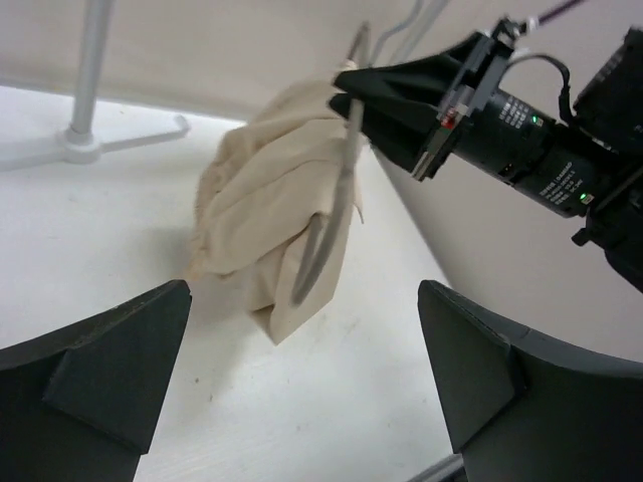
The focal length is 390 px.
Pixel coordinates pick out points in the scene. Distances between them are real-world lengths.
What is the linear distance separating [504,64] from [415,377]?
0.508 m

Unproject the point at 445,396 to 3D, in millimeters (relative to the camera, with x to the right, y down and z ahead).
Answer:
(37, 46, 120)

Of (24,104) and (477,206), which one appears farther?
(477,206)

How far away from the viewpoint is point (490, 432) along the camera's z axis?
0.293 feet

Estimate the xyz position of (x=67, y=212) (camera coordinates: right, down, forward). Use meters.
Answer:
(-0.334, -0.045, 0.506)

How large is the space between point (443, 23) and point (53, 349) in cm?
90.3

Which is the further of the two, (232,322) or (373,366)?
(373,366)

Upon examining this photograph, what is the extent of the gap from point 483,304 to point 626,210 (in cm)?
59.5

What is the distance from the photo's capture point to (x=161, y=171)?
24.52 inches

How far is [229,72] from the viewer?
709 millimetres

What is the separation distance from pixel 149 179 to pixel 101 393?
574mm

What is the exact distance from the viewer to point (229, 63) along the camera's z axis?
694 millimetres

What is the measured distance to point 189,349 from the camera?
48.9cm

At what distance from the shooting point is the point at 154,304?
11.7 cm

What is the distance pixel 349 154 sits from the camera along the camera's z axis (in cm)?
31.2

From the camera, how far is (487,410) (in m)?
0.090

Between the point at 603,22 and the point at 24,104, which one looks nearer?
the point at 24,104

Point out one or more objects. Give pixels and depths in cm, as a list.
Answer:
- trousers (266, 217): 37.4 cm
